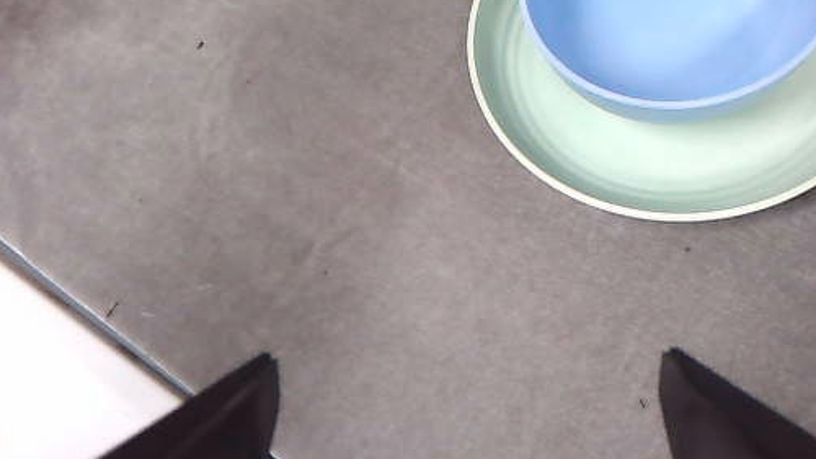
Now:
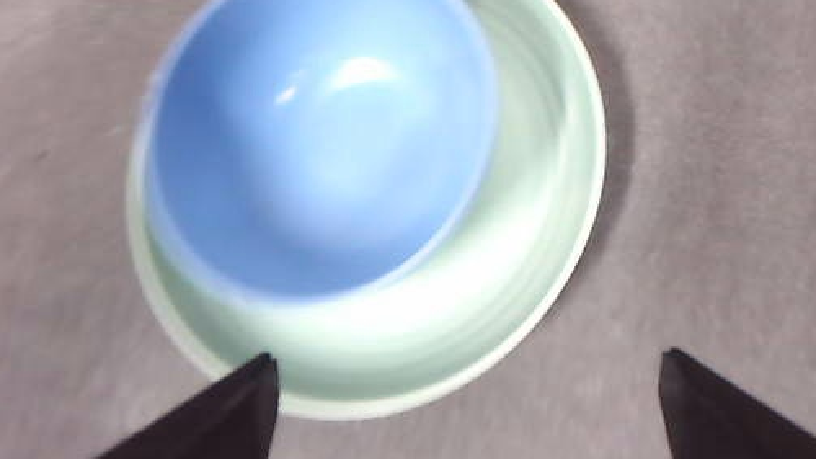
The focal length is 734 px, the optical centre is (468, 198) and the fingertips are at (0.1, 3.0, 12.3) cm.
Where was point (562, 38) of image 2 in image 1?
out of view
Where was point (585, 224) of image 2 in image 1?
out of view
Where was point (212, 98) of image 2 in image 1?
out of view
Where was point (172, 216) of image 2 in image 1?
[525, 9]
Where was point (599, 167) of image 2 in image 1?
out of view
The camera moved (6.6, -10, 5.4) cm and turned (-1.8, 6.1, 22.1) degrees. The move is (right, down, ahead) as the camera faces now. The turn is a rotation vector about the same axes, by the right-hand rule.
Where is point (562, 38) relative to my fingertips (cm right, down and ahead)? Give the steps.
Match in image 1: out of view, so can't triangulate
Depth by eye ≈ 29.9 cm
Right of the camera = (x - centre x) * depth / focal length = (562 - 468) * 29.9 / 734 = 3.8 cm
Down from the camera = (y - centre y) * depth / focal length = (38 - 198) * 29.9 / 734 = -6.5 cm
From the fingertips = (right, down, depth) - fingertips = (3.8, -6.5, 29.9) - (0.1, 3.0, 12.3) = (3.7, -9.5, 17.6) cm
Between the fingers? no
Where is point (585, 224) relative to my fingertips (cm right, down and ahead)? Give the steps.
Match in image 1: out of view, so can't triangulate
Depth by eye ≈ 27.3 cm
Right of the camera = (x - centre x) * depth / focal length = (585 - 468) * 27.3 / 734 = 4.4 cm
Down from the camera = (y - centre y) * depth / focal length = (224 - 198) * 27.3 / 734 = 1.0 cm
From the fingertips = (right, down, depth) - fingertips = (4.4, 1.0, 27.3) - (0.1, 3.0, 12.3) = (4.3, -2.0, 15.0) cm
Between the fingers? no
